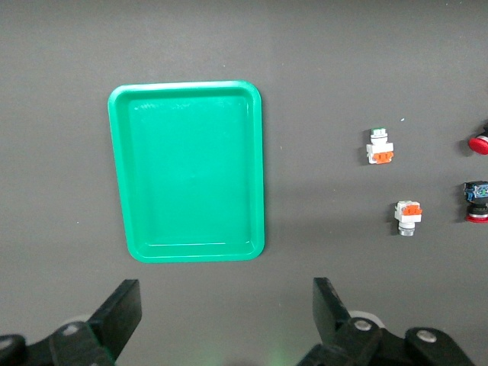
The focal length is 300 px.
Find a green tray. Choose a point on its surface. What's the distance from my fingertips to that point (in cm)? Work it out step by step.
Where the fingertips would meet: pixel (227, 298), depth: about 16.4 cm
Green tray: pixel (186, 171), depth: about 55.7 cm
Forward = object depth - fingertip depth = 55.7 - 16.4 = 39.3 cm
Right of the fingertips: about -10.2 cm
Down from the fingertips: about -8.9 cm
Distance = sqrt(forward^2 + right^2 + down^2) = sqrt(39.3^2 + (-10.2)^2 + (-8.9)^2) = 41.6 cm
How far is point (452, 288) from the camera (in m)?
0.620
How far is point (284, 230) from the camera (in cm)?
58.8
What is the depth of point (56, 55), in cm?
51.0
